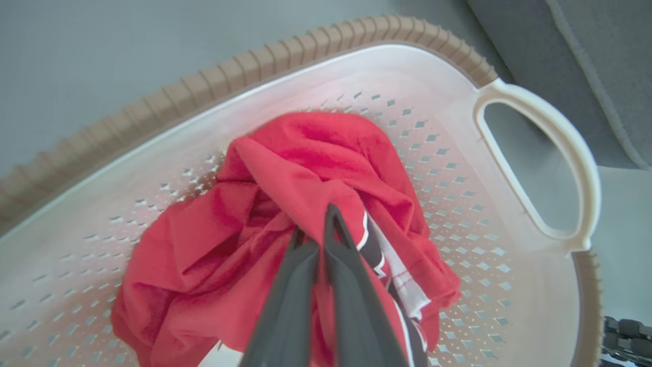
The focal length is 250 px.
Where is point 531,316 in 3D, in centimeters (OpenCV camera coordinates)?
(12.8, 8.7, 15.0)

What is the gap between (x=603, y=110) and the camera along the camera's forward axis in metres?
0.242

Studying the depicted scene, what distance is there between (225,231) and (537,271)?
183 mm

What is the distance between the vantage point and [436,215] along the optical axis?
0.178 m

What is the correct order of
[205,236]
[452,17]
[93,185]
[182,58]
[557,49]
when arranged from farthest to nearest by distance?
[452,17] > [557,49] > [182,58] > [205,236] > [93,185]

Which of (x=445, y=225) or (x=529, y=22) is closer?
(x=445, y=225)

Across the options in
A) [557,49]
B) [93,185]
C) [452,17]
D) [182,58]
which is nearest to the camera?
[93,185]

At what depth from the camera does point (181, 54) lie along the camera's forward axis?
193 millimetres

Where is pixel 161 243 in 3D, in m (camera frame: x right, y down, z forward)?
(-0.087, 0.036, 0.130)

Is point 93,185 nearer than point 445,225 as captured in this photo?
Yes

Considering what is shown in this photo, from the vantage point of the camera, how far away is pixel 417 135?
0.151 meters

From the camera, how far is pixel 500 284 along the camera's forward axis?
0.165 meters

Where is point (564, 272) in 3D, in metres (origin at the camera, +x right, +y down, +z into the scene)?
(0.136, 0.054, 0.136)

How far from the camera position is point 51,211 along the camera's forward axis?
0.086m

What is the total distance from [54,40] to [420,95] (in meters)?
0.271

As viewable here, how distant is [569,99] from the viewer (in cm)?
25.9

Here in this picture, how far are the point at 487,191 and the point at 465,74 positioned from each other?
0.070m

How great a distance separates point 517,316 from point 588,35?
0.263m

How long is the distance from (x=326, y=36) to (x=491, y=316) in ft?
0.660

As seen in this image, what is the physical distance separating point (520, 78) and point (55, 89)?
0.451 meters

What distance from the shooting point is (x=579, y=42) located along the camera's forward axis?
22.6 centimetres

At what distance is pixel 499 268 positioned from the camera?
0.163m

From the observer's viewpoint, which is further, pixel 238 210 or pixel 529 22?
pixel 529 22
